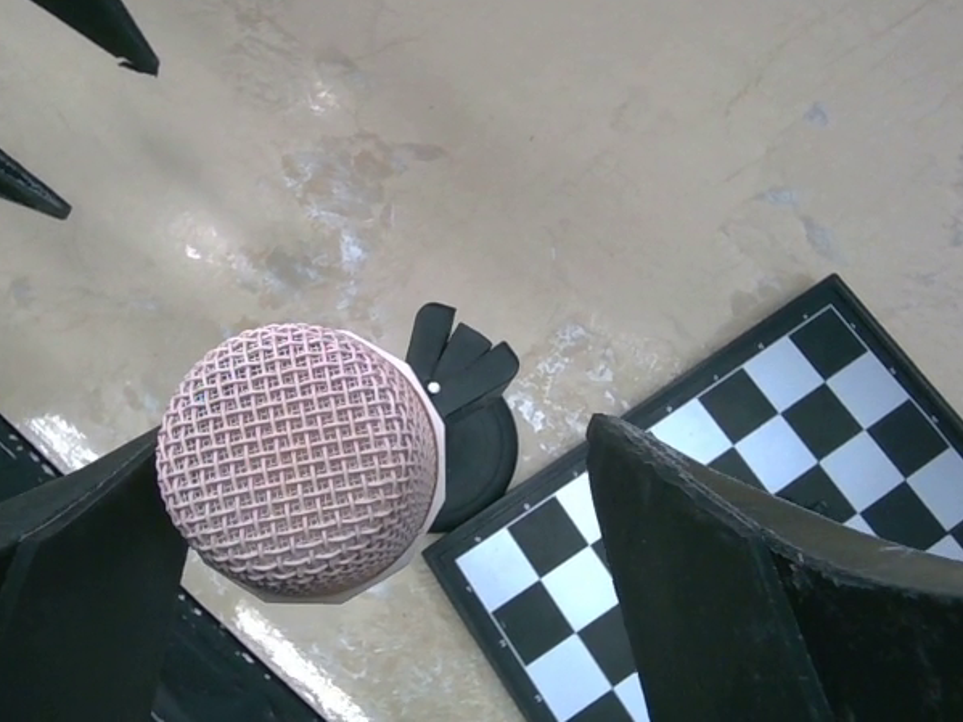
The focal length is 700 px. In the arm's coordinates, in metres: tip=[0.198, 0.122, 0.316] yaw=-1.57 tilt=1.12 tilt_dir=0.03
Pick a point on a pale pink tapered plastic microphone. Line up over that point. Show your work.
Pale pink tapered plastic microphone: pixel (299, 449)
Spot straight below the gripper: (391, 469)
Offset right in the image: about -0.012 m
Offset up in the image: about -0.002 m
Image right, in the arm's axes = (cos(yaw), sin(yaw)) = (cos(-1.57), sin(-1.57)) = (0.001, -1.000)
Image up, in the arm's axes = (-sin(yaw), cos(yaw)) = (1.000, 0.001)
Move = offset right * image right + offset up * image up = -0.012 * (0.001, -1.000) + (-0.002) * (1.000, 0.001) = (-0.002, 0.012) m
Goal = tip + move = (0.198, 0.122) + (-0.002, 0.012) = (0.196, 0.134) m
Length of the move = sqrt((-0.002)^2 + 0.012^2) = 0.012 m
Lined up before moving (within 0.02 m)? 0.012 < 0.02, so yes
